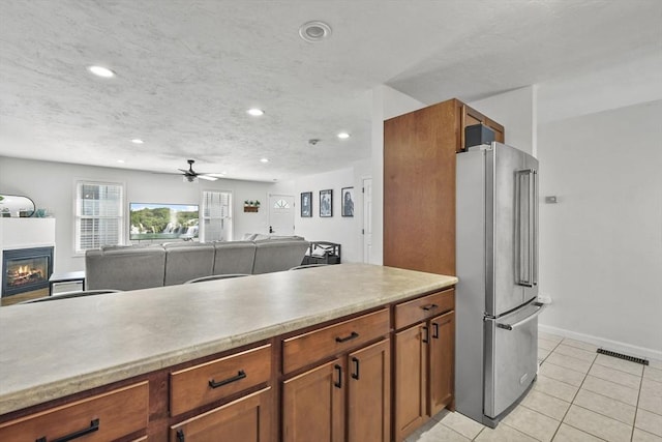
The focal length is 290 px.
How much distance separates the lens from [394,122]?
7.77ft

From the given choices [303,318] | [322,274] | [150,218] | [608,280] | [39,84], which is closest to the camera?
[303,318]

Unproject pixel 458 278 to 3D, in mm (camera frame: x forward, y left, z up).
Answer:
(1958, -852, -387)

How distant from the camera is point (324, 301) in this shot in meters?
1.39

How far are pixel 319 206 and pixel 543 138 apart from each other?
206 inches

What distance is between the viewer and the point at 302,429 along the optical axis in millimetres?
1175

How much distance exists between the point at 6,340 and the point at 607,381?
12.1ft

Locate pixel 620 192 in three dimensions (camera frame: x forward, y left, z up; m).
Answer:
(2.90, -2.86, 0.29)

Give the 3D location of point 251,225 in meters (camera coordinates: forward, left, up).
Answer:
(8.84, 2.38, -0.12)

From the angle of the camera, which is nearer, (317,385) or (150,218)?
(317,385)

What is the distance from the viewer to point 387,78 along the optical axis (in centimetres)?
240

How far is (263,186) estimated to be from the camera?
909 centimetres

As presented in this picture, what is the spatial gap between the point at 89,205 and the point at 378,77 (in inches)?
275

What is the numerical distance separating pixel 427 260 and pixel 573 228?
218 centimetres

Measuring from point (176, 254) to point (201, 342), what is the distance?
312cm

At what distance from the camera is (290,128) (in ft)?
12.6

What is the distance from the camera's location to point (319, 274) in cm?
208

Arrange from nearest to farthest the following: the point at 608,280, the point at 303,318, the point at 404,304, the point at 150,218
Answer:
the point at 303,318
the point at 404,304
the point at 608,280
the point at 150,218

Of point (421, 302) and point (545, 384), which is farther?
point (545, 384)

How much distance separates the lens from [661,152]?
270cm

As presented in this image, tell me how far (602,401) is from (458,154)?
2.06 meters

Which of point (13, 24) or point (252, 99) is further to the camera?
point (252, 99)

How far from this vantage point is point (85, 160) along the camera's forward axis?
5785mm
